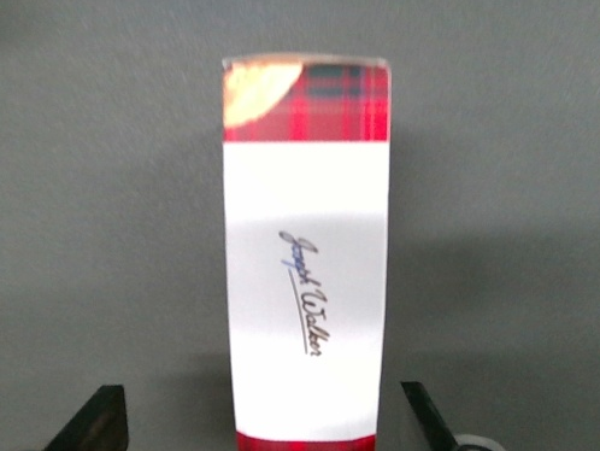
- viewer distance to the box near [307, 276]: 5 in
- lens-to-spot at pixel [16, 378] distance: 8 in
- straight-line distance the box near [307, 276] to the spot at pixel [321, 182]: 1 in
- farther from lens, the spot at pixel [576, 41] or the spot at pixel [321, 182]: The spot at pixel [576, 41]
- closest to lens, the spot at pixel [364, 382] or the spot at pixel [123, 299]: The spot at pixel [364, 382]
